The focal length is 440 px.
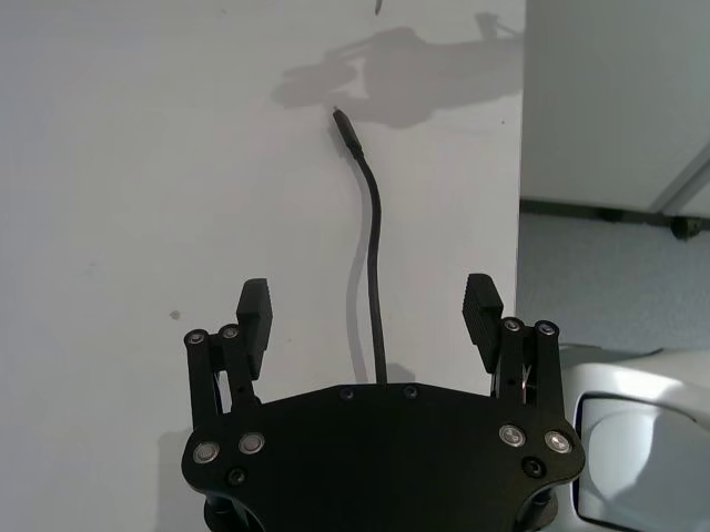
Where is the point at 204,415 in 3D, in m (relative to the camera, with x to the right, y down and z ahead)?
(-0.044, 0.043, 0.128)

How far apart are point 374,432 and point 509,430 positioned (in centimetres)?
3.3

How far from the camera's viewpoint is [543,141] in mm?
1032

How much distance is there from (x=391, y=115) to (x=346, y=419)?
23.8cm

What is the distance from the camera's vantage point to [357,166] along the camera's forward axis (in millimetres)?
279

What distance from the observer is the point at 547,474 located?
0.10 metres

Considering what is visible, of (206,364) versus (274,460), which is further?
(206,364)

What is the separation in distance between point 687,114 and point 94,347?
1.12 meters

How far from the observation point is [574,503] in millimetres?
626

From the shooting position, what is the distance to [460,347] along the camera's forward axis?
225 millimetres

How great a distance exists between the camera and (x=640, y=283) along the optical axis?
3.946 ft

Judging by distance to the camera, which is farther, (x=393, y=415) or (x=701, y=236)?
(x=701, y=236)

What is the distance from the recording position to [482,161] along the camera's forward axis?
0.28 meters

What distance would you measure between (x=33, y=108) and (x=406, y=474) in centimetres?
38.6

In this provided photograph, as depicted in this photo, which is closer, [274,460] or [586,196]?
[274,460]

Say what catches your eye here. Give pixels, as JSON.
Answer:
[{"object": "data cable", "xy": [376, 234]}]

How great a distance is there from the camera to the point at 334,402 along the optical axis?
115 mm

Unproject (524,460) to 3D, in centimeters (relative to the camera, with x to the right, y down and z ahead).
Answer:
(4.0, 4.5, 10.1)
